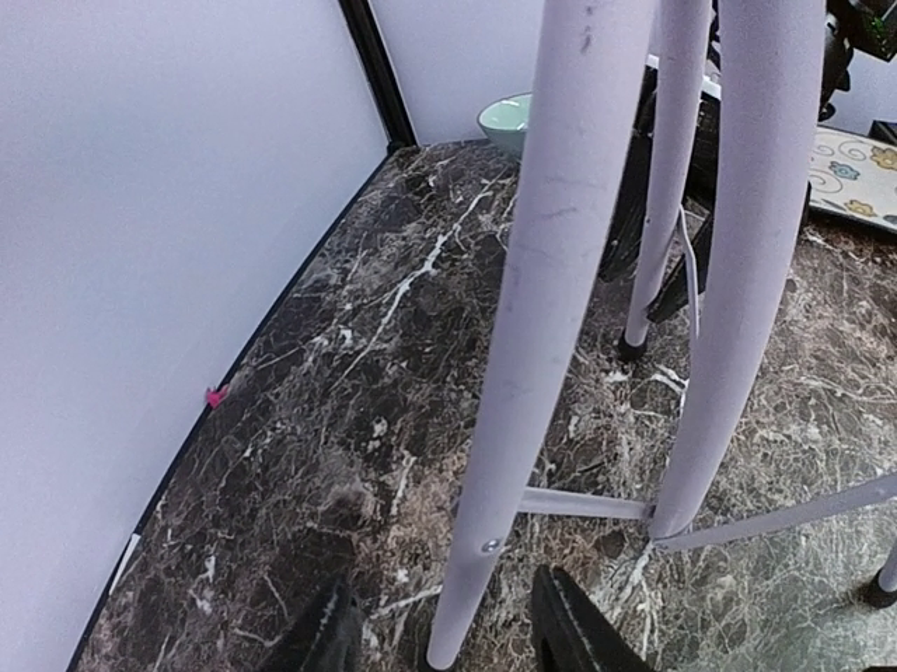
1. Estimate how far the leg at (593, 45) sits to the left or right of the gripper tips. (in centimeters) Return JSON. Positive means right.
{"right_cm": 1.7}
